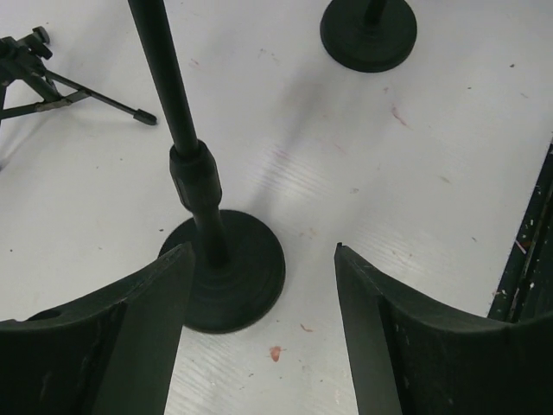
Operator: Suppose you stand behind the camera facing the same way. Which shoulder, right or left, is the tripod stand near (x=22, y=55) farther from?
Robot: right
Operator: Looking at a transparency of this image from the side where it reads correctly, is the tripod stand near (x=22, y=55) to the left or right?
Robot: left
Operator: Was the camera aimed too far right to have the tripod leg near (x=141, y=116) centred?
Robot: yes
